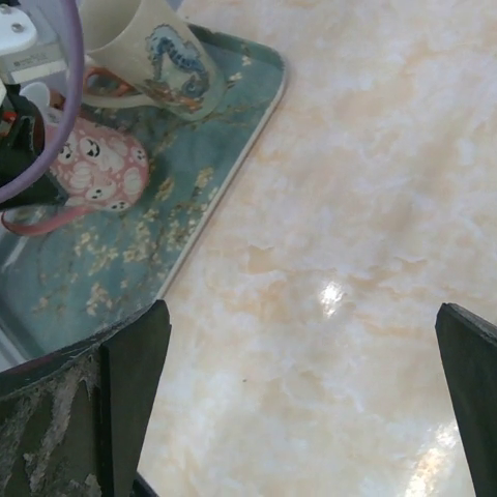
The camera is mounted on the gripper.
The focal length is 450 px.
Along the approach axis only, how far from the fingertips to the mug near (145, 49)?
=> 12.9 in.
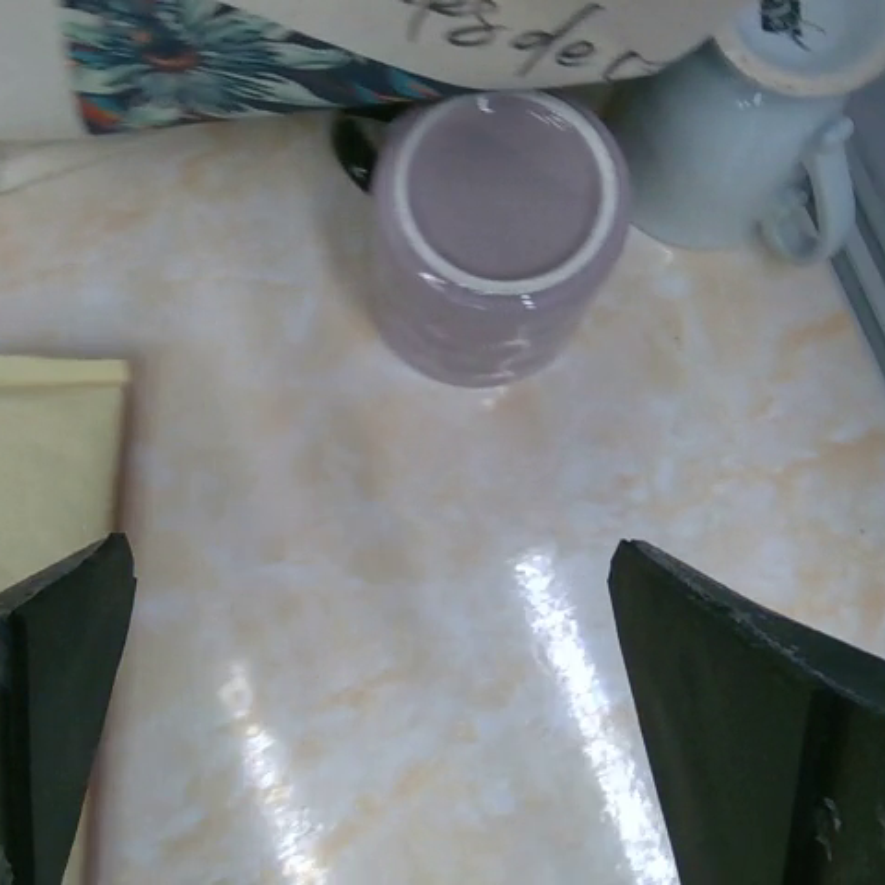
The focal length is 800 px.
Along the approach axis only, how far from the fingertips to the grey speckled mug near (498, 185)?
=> 5.7 in.
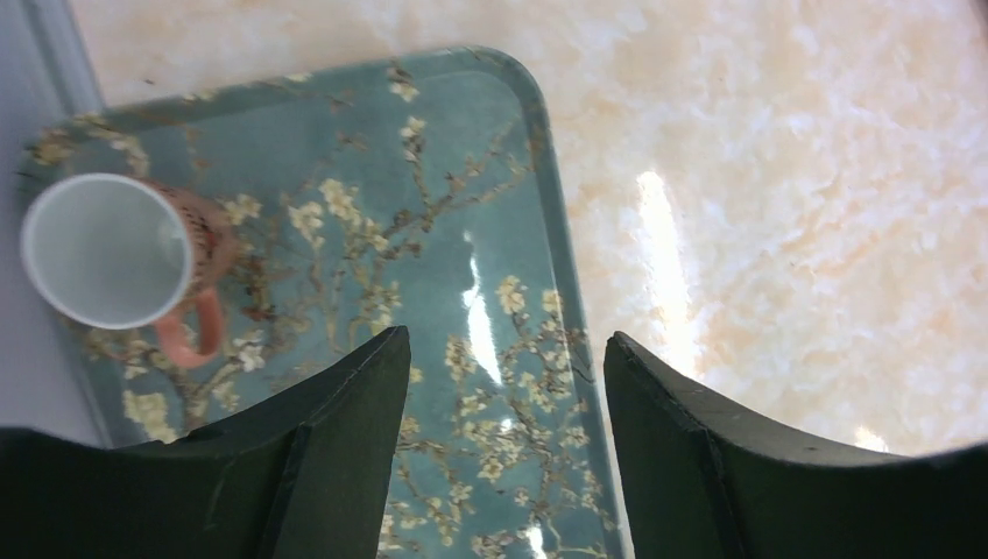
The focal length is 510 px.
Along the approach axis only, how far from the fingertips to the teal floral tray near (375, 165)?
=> 6.9 in.
